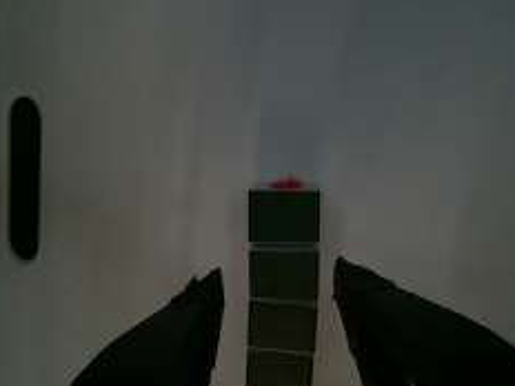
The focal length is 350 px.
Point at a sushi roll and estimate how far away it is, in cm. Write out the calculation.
Location: (283, 320)
Opposite edges: (250, 325), (315, 329)
Size in the image = sqrt((315 - 250)**2 + (329 - 325)**2) = 65 px
True size ~ 3.4 cm
Depth = focal length * true size / size in the image = 350 * 3.4 / 65 = 18.3 cm
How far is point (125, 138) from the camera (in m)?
0.220
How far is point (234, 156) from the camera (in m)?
0.214
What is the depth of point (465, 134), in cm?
19.9
